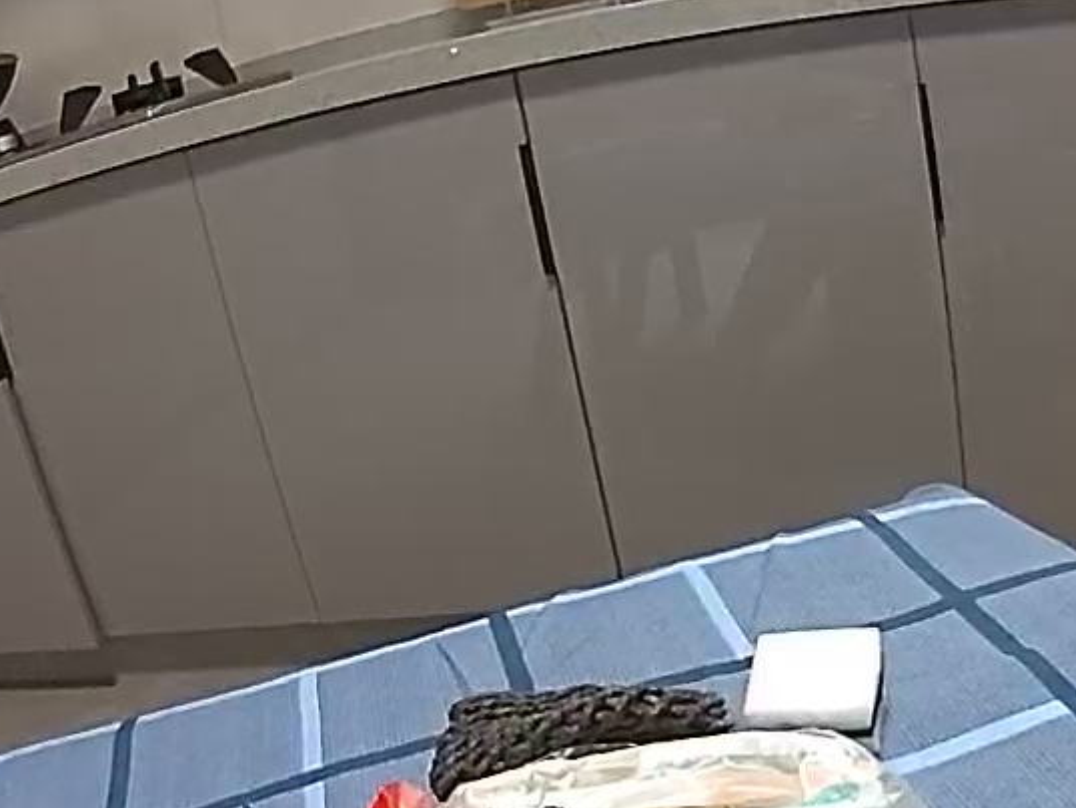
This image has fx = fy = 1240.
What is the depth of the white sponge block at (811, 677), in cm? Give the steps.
Actual size ≈ 5.6 cm
Edge pixels: (746, 675), (882, 681)
Size in the image = sqrt((882 - 746)^2 + (681 - 675)^2) = 136 px
Depth = focal length * actual size / size in the image = 1240 * 5.6 / 136 = 51.1 cm
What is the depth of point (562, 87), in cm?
128.3
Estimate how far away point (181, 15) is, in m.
1.84
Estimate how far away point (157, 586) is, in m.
1.66
